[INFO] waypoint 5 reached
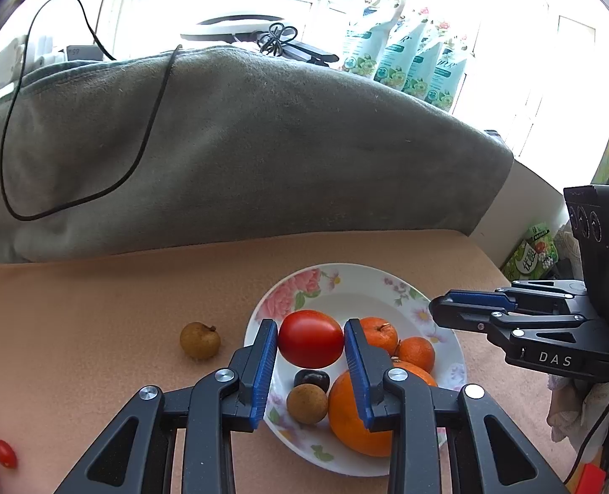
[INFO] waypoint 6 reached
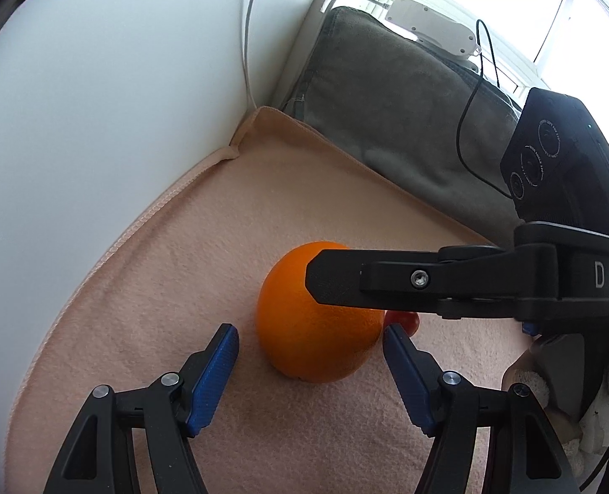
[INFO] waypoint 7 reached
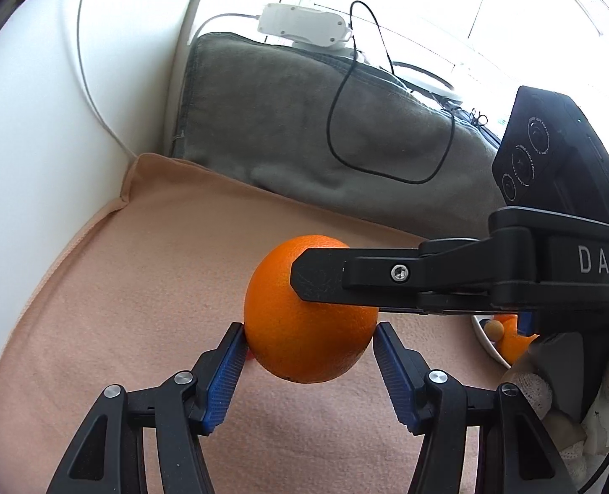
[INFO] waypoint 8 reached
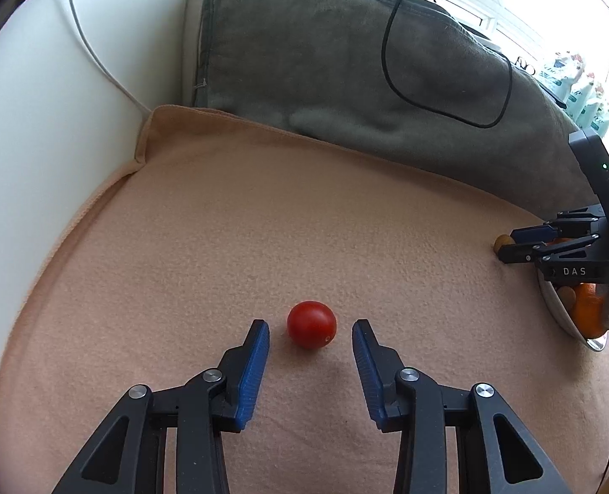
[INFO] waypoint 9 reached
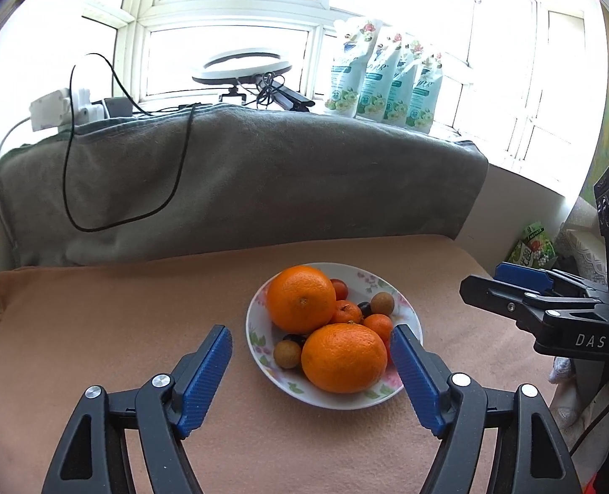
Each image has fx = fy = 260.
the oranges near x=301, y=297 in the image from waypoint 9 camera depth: 20.5 cm
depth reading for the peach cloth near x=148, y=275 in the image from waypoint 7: 18.9 cm
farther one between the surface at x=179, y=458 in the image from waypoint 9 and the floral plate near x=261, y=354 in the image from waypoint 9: The floral plate near x=261, y=354 in the image from waypoint 9
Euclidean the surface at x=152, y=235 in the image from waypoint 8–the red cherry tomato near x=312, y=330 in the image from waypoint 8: 12.5 cm
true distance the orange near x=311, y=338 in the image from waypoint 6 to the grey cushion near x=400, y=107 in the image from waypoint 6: 28.4 cm
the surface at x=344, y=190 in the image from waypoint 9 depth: 33.3 cm
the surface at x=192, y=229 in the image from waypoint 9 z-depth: 28.0 cm
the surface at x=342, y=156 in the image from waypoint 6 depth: 29.2 cm
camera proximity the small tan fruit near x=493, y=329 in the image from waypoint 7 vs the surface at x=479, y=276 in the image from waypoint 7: The surface at x=479, y=276 in the image from waypoint 7
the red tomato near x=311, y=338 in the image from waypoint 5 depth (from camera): 10.9 cm
